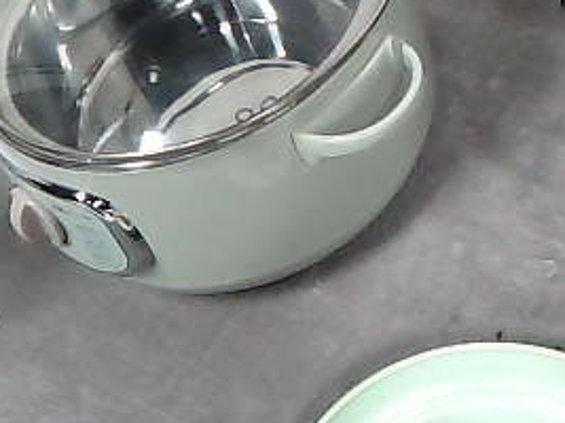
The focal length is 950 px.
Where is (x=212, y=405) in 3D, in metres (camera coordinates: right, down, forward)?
(-0.037, 0.102, 0.512)

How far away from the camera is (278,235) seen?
1.592 feet

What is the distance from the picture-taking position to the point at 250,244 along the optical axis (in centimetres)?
48.4

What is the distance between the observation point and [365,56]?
45.3cm

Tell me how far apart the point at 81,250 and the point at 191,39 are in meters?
0.17

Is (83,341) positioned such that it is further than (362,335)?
Yes

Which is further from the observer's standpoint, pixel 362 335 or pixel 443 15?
pixel 443 15

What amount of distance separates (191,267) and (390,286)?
4.28 inches

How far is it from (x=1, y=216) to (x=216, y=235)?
0.22 metres

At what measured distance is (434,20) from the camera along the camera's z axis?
624mm

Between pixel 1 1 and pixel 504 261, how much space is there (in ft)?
1.03

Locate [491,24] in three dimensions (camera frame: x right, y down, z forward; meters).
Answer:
(0.133, -0.119, 0.608)

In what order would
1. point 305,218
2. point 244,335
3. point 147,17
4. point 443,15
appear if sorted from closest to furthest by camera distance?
1. point 305,218
2. point 244,335
3. point 147,17
4. point 443,15

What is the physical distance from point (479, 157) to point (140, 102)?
21.2cm

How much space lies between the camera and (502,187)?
1.763 ft

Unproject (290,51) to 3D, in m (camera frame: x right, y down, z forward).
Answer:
(0.005, -0.101, 0.602)

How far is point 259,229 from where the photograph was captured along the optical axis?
47.7 centimetres

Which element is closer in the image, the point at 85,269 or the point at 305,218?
the point at 305,218

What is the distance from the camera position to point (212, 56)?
0.61 meters

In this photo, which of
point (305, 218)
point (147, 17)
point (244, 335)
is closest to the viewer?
point (305, 218)

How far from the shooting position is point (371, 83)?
18.05 inches

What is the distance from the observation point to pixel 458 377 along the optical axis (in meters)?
0.47

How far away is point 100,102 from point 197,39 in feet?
0.25
